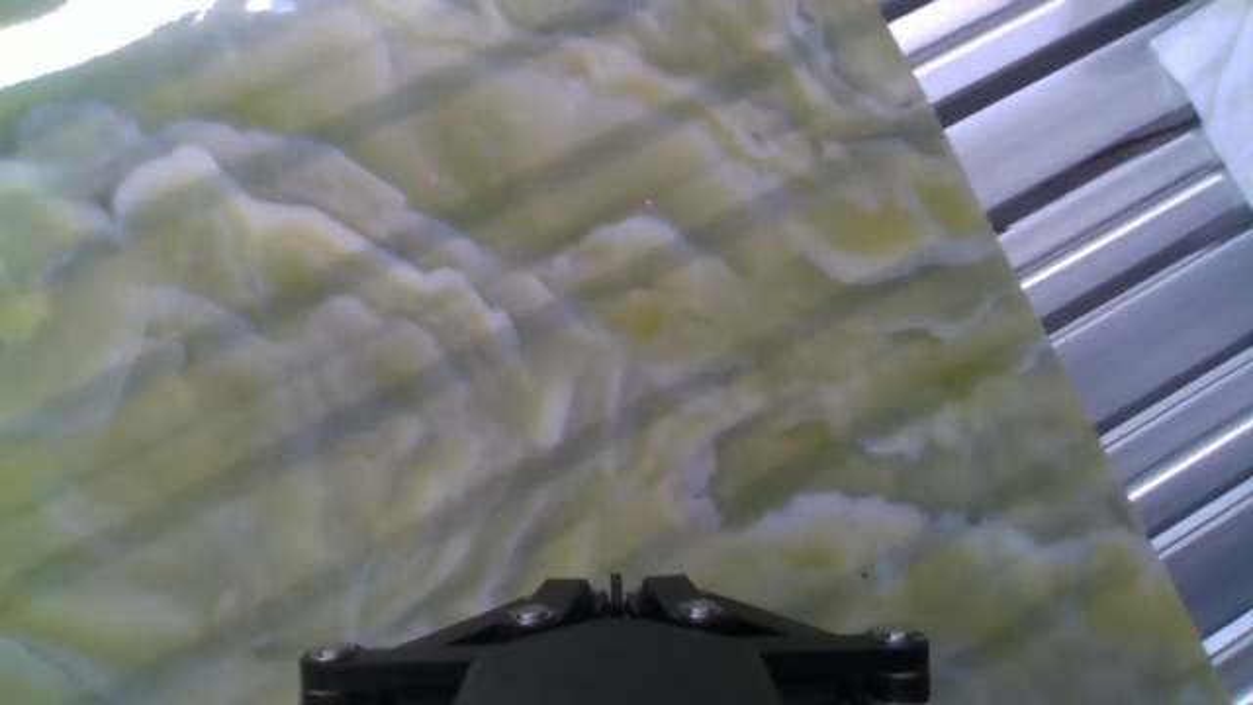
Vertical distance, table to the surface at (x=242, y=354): 0 centimeters
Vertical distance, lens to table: 27 centimeters
